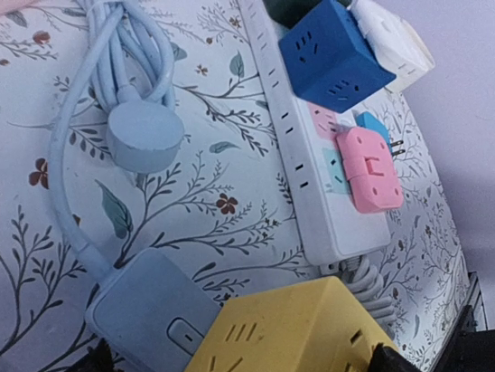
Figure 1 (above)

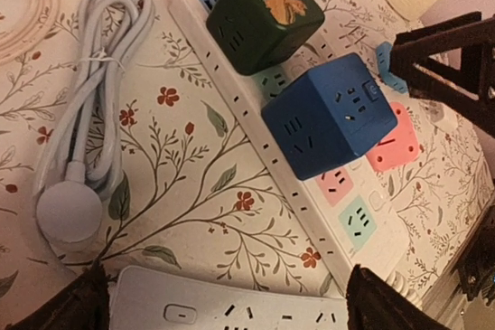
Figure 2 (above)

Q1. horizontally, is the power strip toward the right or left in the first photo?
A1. right

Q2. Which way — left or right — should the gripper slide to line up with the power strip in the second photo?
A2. left

